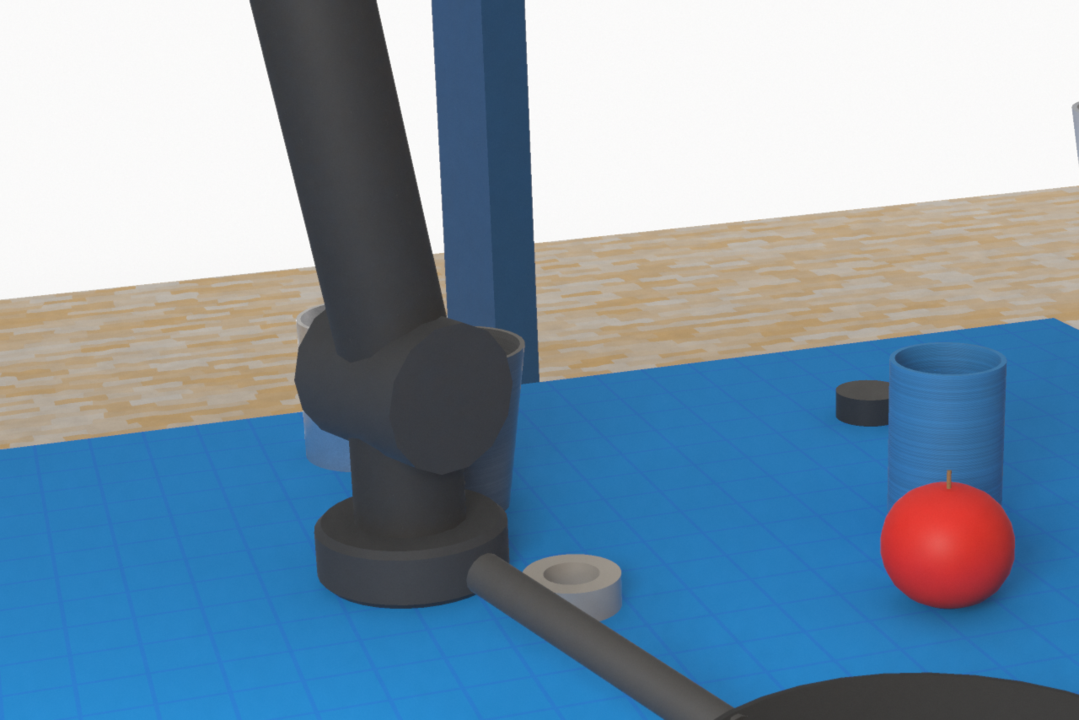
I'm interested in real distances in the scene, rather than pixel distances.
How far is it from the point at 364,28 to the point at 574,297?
4.280 meters

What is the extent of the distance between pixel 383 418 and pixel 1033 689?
14.85 inches

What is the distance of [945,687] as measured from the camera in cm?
92.2

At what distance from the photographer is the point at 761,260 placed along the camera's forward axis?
5623mm

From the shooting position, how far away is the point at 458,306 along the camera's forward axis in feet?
13.097

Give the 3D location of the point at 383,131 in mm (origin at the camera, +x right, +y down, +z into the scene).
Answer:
(-83, -121, 1060)

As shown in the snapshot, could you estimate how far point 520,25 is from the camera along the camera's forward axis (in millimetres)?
3582

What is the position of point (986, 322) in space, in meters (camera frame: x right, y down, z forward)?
(1.109, -0.093, 4.947)

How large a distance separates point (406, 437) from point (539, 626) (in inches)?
6.69

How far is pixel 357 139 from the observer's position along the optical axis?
1053mm

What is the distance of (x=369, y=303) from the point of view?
108.9cm

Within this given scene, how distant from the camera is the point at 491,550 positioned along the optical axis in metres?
1.142

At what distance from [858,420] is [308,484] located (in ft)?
1.266

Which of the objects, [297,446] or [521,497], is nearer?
[521,497]

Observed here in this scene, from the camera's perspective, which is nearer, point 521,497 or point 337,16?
point 337,16

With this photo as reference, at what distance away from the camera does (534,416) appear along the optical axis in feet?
4.740

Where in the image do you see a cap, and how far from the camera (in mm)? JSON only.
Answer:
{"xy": [863, 403], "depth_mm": 1393}
